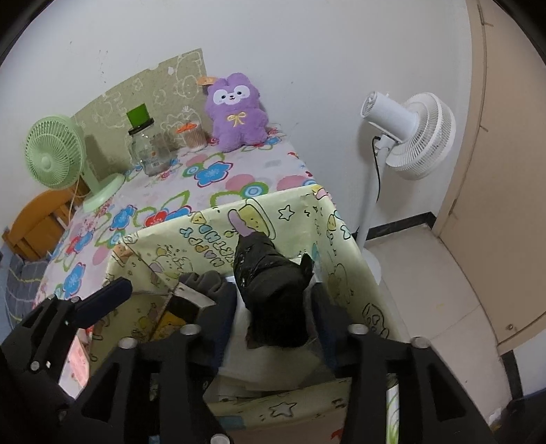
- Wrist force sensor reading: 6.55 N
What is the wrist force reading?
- The wrist force sensor reads 6.55 N.
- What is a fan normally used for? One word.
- Cooling
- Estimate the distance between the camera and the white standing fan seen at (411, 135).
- 0.465 metres
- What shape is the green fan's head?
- Round
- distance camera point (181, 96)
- 0.492 metres
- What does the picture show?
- A black robot gripper is over an open patterned box holding a dark item and other things, with a flowery-covered table, a purple plush toy and two fans nearby.
